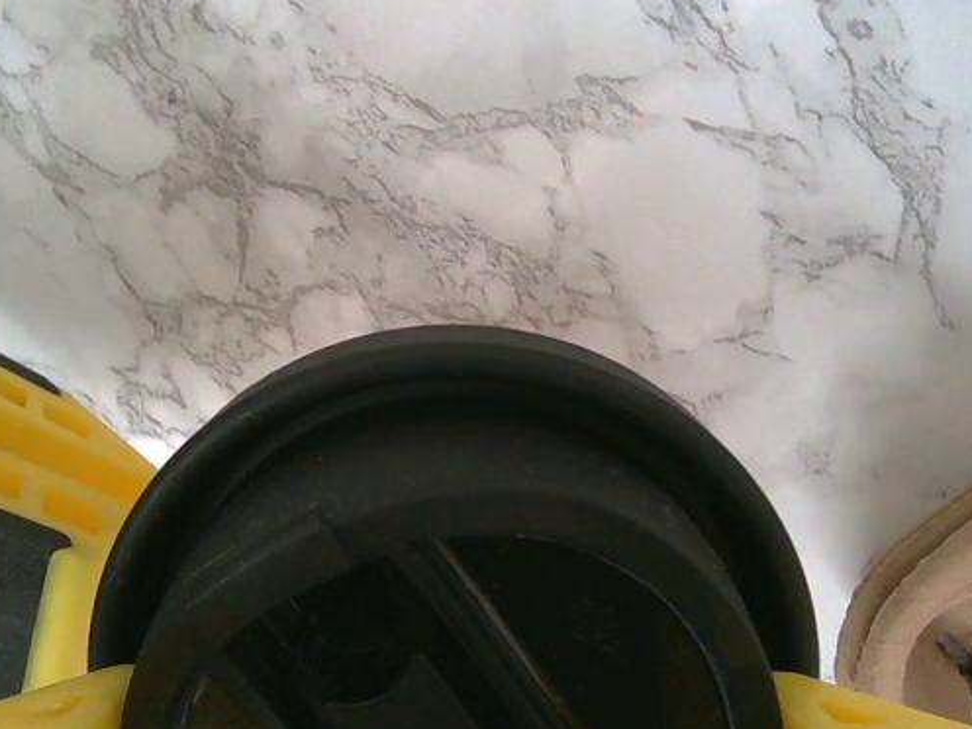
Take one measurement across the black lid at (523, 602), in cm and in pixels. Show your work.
Actual span ~ 8.4 cm
Opposite edges: (98, 602), (808, 602)
Span in the image = 808 - 98 = 710 px
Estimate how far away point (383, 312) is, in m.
0.202
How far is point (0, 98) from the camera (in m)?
0.204
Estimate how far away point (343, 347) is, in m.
0.085
